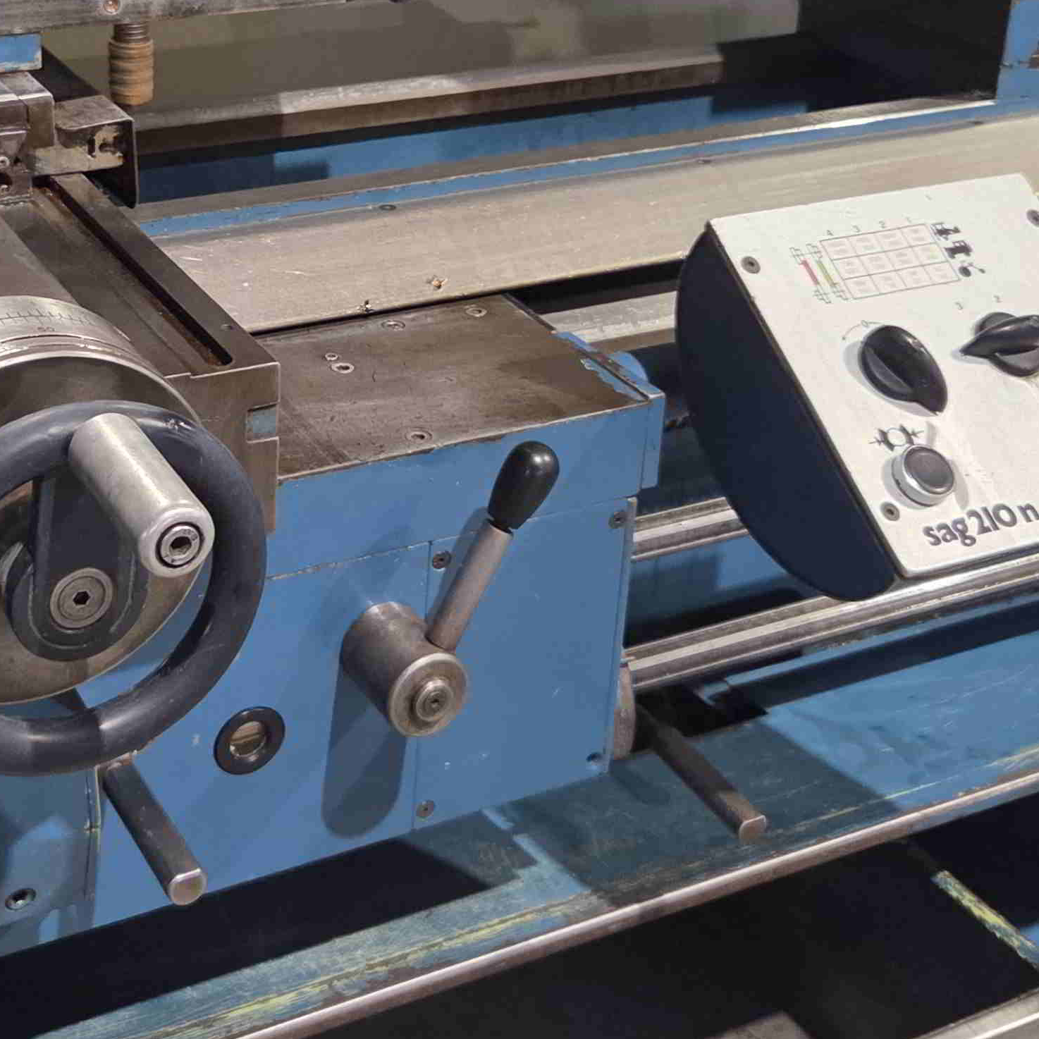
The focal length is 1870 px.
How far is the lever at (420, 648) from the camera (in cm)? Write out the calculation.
Edge pixels: (560, 462), (354, 685)
True size ≈ 14.4 cm
Apparent size = √((560 − 354)² + (685 − 462)²) = 304 px
Depth = focal length × true size / apparent size = 1870 × 14.4 / 304 = 88.6 cm
